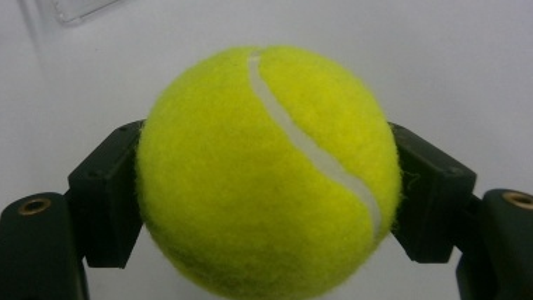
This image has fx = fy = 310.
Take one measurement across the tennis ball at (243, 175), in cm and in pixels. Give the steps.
Actual span ≈ 6.4 cm
Edges: (138, 175), (399, 175)
Span in the image = 399 - 138 = 261 px
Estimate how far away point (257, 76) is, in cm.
6.7
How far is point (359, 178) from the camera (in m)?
0.066
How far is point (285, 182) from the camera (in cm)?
6.2
